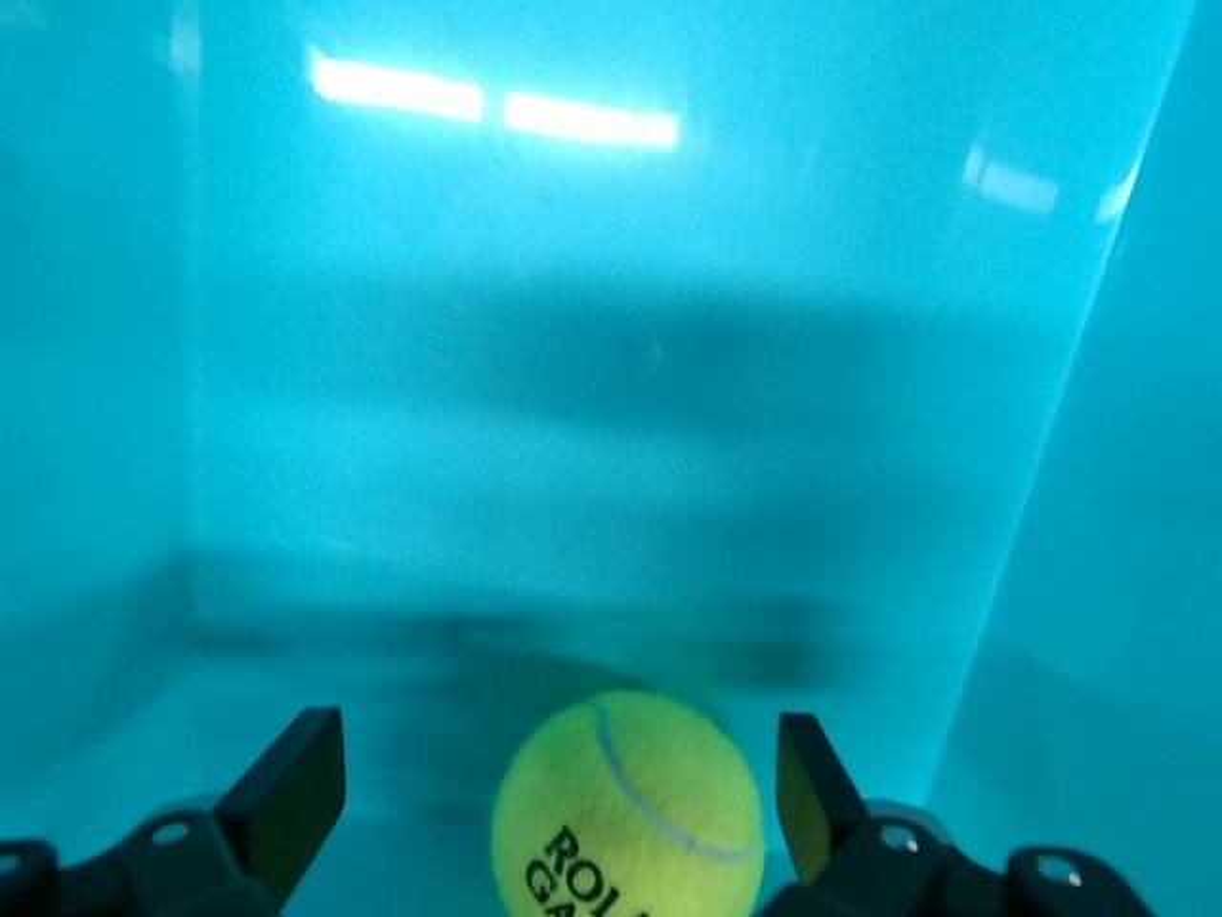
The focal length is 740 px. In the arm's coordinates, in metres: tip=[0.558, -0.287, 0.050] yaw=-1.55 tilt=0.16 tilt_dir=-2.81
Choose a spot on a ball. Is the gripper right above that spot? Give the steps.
Ball: pixel (632, 812)
Spot straight below the gripper: (567, 631)
Error right in the picture ≈ 0.014 m
Error up in the picture ≈ -0.024 m
Picture right, in the arm's axes = (cos(yaw), sin(yaw)) = (cos(-1.55), sin(-1.55)) = (0.021, -1.000)
Picture up, in the arm's axes = (-sin(yaw), cos(yaw)) = (1.000, 0.021)
Move = error right * picture right + error up * picture up = 0.014 * (0.021, -1.000) + (-0.024) * (1.000, 0.021) = (-0.024, -0.015) m
Target = tip + move = (0.558, -0.287) + (-0.024, -0.015) = (0.534, -0.302) m
Length of the move = sqrt((-0.024)^2 + (-0.015)^2) = 0.028 m
Lined up (within 0.02 m)? 0.028 >= 0.02, so no
